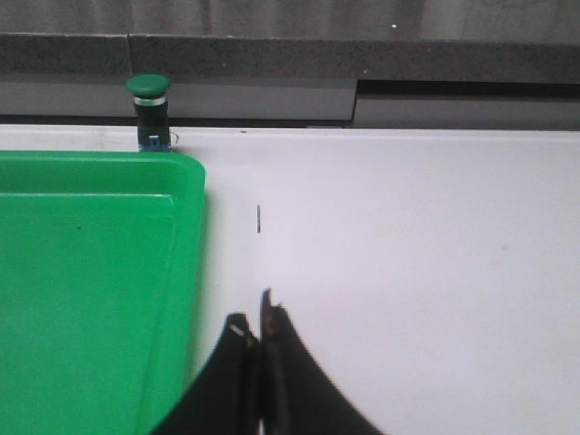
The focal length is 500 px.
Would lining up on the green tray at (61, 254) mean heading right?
No
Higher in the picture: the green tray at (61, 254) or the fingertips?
In the picture, the green tray at (61, 254) appears higher than the fingertips.
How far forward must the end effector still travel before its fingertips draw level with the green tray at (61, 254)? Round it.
About 22cm along the axis.
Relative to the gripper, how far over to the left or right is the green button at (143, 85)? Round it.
I'd say 10cm left.
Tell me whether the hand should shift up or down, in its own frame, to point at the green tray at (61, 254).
Move the gripper down.
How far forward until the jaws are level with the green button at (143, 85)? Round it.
Approx. 34cm.
